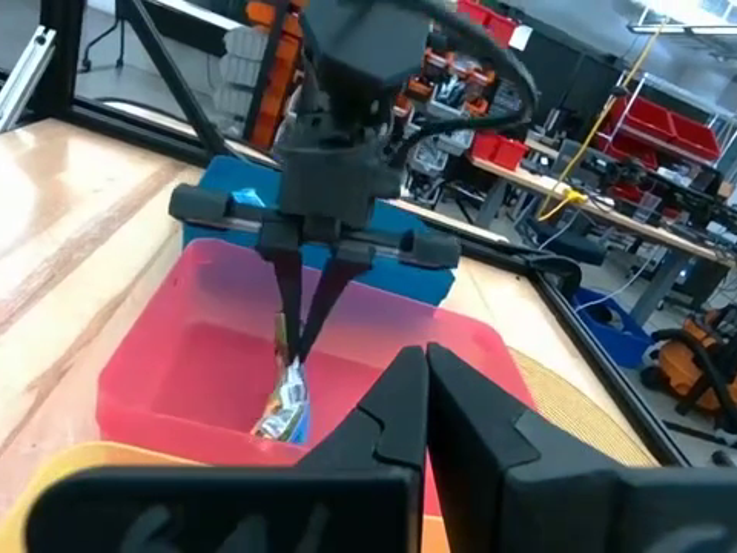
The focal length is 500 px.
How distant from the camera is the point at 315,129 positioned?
0.276 metres

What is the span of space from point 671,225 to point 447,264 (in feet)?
9.939

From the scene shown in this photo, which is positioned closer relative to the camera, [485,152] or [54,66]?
[54,66]

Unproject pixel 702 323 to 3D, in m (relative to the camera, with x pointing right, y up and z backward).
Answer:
(1.741, -0.245, -2.551)

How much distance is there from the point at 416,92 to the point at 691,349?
1.862m

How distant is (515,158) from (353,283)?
2.110 m

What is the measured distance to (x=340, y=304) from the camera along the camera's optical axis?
16.07 inches

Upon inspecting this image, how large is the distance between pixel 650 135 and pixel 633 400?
3683mm

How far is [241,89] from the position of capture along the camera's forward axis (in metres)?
2.506

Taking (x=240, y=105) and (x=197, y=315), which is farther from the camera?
(x=240, y=105)

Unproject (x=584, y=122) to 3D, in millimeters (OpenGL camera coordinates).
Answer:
(1646, 1178, -3759)

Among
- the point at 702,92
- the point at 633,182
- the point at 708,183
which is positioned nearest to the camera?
the point at 633,182

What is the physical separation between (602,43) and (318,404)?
475.7 centimetres

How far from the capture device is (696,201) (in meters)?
3.226

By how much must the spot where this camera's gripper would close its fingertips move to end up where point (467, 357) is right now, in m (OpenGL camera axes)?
(0.072, -0.049, -0.308)

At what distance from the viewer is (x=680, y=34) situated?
4163 mm

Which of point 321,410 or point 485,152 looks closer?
point 321,410

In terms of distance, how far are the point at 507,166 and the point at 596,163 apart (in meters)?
0.915

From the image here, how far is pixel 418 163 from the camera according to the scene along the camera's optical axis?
7.248 feet

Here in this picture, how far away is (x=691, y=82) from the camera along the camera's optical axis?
14.156ft

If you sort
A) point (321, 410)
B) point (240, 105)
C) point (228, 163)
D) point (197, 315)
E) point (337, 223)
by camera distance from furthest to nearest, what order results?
point (240, 105) → point (228, 163) → point (197, 315) → point (321, 410) → point (337, 223)

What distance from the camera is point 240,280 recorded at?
15.30 inches

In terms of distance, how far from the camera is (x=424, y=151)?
2.174m

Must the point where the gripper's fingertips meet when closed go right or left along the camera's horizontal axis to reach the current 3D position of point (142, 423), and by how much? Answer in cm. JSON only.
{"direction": "left", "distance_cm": 10.8}

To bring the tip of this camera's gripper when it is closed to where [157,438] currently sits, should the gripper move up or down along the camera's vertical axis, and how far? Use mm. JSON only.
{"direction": "down", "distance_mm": 51}

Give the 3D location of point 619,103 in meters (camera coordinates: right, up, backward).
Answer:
(1.831, 1.260, -3.585)

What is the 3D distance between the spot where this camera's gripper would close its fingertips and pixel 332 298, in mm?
209
